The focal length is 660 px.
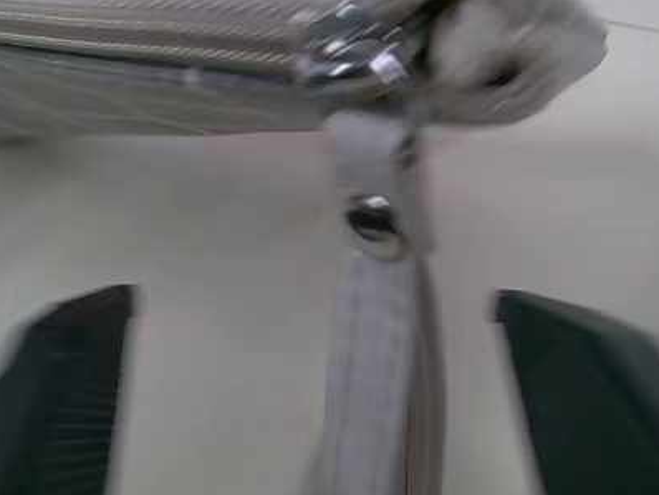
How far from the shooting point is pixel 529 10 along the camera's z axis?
89 mm

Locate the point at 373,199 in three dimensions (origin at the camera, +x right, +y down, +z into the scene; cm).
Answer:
(0.6, -0.6, 8.9)

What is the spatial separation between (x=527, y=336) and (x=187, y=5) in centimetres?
7.1

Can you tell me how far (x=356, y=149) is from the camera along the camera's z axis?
0.087 meters

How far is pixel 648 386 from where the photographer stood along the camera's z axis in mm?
72

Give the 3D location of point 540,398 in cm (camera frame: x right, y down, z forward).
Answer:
(2.8, 2.0, 9.0)

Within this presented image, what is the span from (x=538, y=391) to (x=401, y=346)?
19mm

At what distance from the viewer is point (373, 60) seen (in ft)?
0.285

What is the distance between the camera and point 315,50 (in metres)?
0.090

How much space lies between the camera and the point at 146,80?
0.110 m

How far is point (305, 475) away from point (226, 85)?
2.95 inches

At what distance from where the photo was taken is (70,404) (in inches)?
2.73

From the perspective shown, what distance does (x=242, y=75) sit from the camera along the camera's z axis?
0.101m

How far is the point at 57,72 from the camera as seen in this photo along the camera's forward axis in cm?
11.6

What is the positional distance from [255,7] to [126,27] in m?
0.027

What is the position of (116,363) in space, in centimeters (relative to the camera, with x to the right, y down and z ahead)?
(-2.9, 1.6, 8.8)
